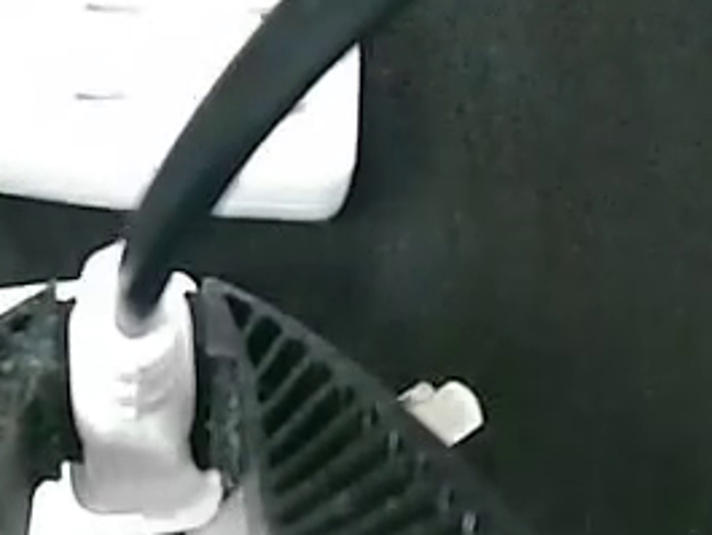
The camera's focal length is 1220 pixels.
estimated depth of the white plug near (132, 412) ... 11.9 centimetres
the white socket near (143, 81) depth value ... 13.9 centimetres
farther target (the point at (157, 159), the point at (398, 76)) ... the point at (398, 76)
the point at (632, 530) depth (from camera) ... 16.1 centimetres
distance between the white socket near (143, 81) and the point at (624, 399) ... 7.4 centimetres
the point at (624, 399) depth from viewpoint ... 16.3 centimetres
